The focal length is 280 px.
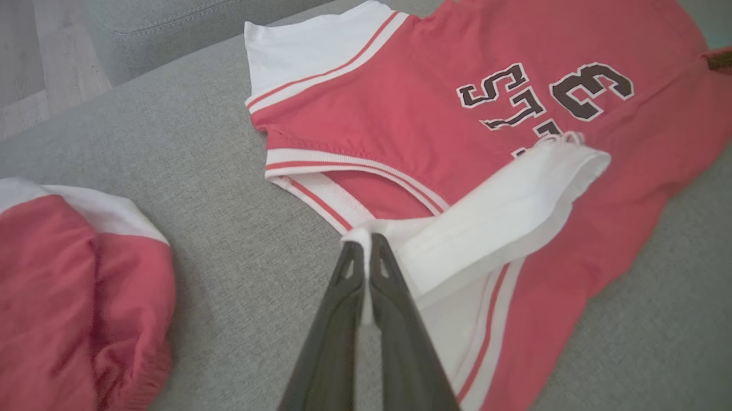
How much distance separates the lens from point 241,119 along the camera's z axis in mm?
203

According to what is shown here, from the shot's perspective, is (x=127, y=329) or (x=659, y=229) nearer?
(x=127, y=329)

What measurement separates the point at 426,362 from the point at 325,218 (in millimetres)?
118

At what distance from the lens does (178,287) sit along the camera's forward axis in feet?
0.49

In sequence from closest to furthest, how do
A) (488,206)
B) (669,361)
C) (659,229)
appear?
(488,206) < (669,361) < (659,229)

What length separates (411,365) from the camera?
2.35 inches

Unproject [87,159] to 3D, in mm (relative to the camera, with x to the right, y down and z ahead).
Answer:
(-201, -43, 193)

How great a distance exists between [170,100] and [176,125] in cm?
3.4

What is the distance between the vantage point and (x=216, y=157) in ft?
0.62

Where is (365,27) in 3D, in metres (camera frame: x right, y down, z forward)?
(0.000, -0.167, 0.239)

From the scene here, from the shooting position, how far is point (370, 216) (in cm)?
16.5

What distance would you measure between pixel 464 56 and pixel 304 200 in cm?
17.2

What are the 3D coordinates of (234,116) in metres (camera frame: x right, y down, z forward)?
(-0.097, -0.076, 0.205)

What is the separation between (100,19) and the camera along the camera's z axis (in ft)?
1.12

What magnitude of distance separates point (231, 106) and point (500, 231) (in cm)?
20.5

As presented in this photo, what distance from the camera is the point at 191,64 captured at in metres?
0.24

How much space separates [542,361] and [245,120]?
0.768 feet

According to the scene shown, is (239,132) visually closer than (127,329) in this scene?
No

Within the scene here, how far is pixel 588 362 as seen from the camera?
0.14 metres

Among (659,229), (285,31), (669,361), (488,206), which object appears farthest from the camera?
(285,31)

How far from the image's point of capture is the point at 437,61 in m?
0.22

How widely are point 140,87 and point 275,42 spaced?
122 millimetres
